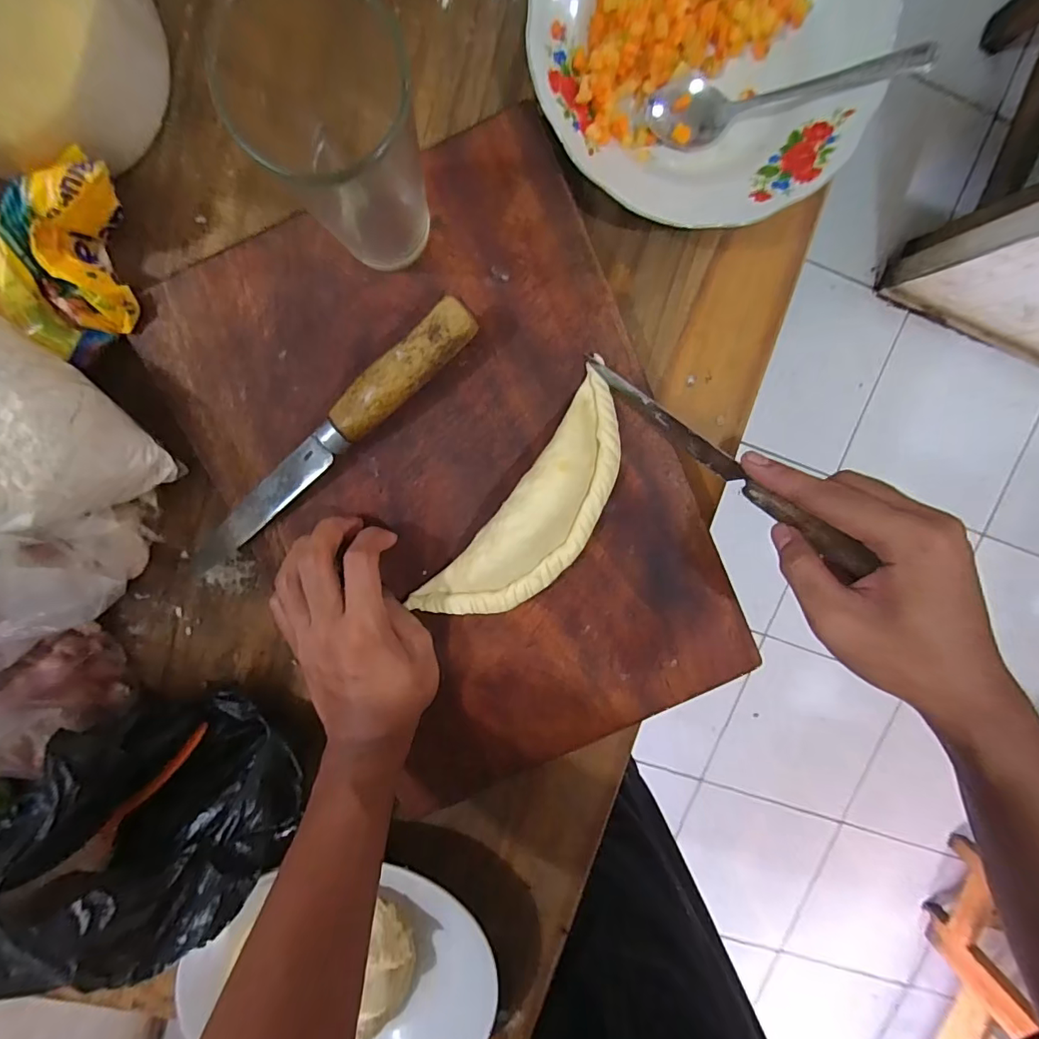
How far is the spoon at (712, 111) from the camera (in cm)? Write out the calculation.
Opposite edges: (652, 135), (933, 42)
Physical size parallel to the image plane ≈ 17.4 cm
Apparent size = √((933 - 652)² + (135 - 42)²) = 296 px
Focal length ≈ 500 px
Distance = focal length · physical size / apparent size = 500 · 17.4 / 296 = 29.4 cm
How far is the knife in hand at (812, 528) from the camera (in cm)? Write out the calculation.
Opposite edges: (594, 354), (866, 578)
Physical size parallel to the image plane ≈ 21.1 cm
Apparent size = √((866 - 594)² + (578 - 354)²) = 352 px
Distance = focal length · physical size / apparent size = 500 · 21.1 / 352 = 30.0 cm
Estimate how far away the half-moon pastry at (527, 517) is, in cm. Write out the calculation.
Opposite edges: (598, 373), (412, 611)
Physical size parallel to the image plane ≈ 19.3 cm
Apparent size = √((598 - 412)² + (611 - 373)²) = 302 px
Distance = focal length · physical size / apparent size = 500 · 19.3 / 302 = 32.0 cm
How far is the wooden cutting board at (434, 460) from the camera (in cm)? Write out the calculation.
Opposite edges: (283, 224), (510, 776)
Physical size parallel to the image plane ≈ 39.3 cm
Apparent size = √((510 - 283)² + (776 - 224)²) = 597 px
Distance = focal length · physical size / apparent size = 500 · 39.3 / 597 = 32.9 cm
